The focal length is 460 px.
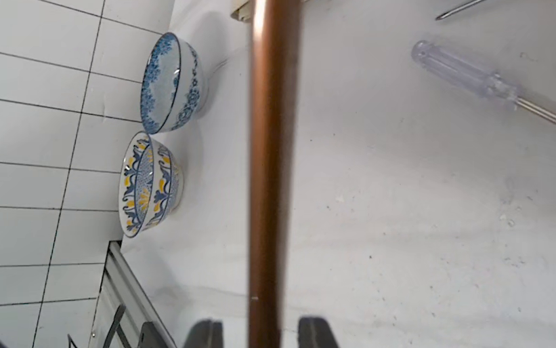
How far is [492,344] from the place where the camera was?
10.53 inches

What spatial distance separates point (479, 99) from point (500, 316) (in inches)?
4.38

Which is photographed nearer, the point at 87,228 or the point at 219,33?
the point at 219,33

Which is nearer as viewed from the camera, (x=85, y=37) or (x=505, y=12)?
(x=505, y=12)

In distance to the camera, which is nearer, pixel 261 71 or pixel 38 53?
pixel 261 71

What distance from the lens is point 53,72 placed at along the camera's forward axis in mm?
665

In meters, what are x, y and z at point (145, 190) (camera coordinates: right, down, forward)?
(-0.170, 0.016, 0.584)

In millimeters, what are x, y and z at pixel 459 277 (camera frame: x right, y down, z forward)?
(104, 53, 283)

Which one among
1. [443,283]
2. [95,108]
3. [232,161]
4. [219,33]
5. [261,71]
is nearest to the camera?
[261,71]

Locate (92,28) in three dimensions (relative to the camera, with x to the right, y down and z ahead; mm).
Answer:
(-293, -214, 677)

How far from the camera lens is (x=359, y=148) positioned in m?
0.352

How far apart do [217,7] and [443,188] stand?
0.395 m

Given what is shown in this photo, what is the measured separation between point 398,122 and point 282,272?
27.2cm

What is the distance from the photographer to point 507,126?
10.33 inches

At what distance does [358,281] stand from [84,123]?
536mm

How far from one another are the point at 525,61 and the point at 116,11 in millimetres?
618

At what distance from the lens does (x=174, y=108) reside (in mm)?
513

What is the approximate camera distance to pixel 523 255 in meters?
0.255

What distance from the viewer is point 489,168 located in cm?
27.0

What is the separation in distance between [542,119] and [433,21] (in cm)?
9.6

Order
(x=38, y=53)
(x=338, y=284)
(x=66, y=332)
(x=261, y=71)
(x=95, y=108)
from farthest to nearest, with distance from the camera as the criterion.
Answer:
(x=66, y=332), (x=95, y=108), (x=38, y=53), (x=338, y=284), (x=261, y=71)

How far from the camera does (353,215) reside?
353 millimetres

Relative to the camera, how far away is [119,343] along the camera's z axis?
2.243ft
